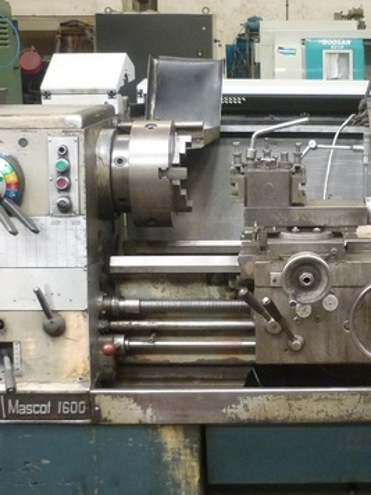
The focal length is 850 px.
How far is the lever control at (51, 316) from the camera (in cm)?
227.0
